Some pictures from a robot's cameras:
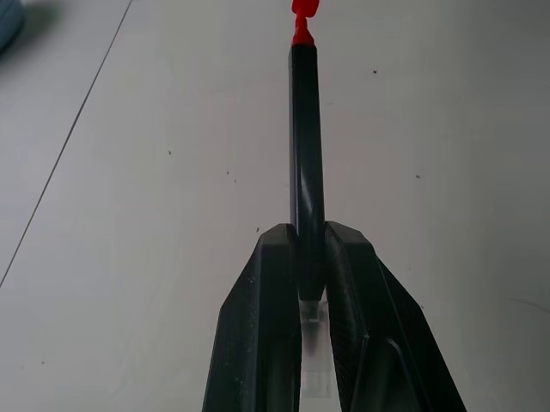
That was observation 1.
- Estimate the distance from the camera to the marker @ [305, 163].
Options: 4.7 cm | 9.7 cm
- 9.7 cm
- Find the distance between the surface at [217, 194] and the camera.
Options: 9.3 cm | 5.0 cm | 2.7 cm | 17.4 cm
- 17.4 cm
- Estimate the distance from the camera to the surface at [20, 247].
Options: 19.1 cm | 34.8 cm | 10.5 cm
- 19.1 cm
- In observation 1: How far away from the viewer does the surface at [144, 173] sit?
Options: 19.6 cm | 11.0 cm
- 19.6 cm
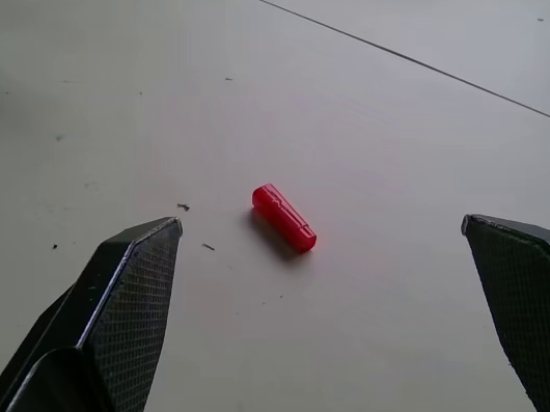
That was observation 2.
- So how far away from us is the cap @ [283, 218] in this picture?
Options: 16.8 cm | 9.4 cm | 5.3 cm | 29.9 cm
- 16.8 cm
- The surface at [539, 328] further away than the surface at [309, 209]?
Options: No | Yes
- No
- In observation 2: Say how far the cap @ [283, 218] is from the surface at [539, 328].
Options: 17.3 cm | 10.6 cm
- 10.6 cm
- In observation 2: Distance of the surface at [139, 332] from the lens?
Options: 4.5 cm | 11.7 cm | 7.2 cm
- 7.2 cm
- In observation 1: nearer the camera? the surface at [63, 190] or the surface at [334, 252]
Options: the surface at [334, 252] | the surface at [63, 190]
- the surface at [334, 252]
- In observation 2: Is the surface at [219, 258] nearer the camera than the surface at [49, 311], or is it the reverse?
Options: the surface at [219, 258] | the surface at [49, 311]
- the surface at [49, 311]
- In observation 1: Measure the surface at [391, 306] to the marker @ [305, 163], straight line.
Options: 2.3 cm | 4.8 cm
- 4.8 cm
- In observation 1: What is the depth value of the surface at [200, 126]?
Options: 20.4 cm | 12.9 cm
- 20.4 cm
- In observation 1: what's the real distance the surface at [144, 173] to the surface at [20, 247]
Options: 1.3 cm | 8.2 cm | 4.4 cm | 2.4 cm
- 8.2 cm
